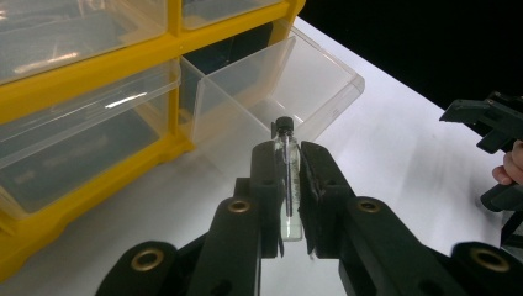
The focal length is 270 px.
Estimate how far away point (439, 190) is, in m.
0.317
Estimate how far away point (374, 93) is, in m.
0.405
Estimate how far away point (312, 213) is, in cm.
7.9
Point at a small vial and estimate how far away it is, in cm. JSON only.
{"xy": [285, 143], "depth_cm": 9.4}
